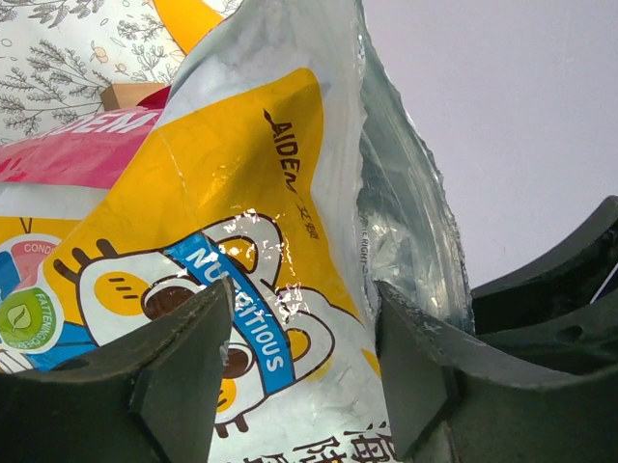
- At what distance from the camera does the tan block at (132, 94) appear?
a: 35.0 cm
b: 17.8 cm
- a
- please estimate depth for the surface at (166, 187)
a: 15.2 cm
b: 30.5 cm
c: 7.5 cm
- a
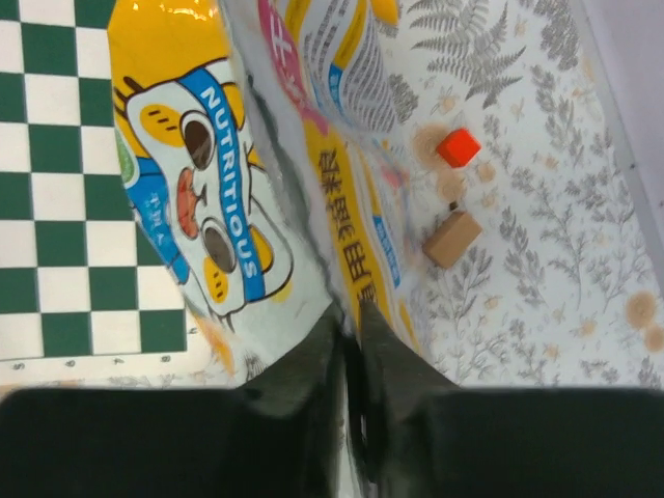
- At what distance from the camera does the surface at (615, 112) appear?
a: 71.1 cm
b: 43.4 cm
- b
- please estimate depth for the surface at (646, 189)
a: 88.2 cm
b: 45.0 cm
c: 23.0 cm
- b
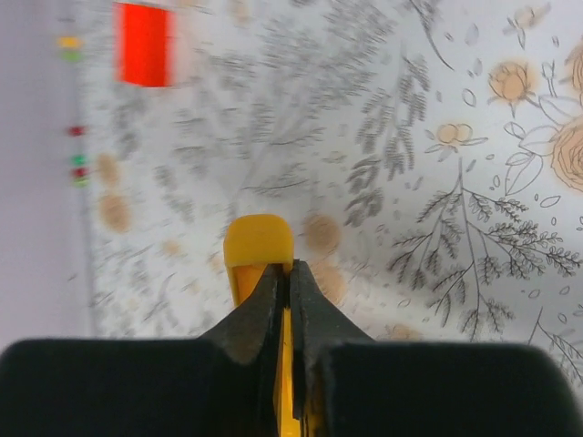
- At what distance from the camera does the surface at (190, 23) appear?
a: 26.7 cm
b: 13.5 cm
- a
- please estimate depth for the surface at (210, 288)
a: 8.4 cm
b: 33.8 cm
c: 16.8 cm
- b
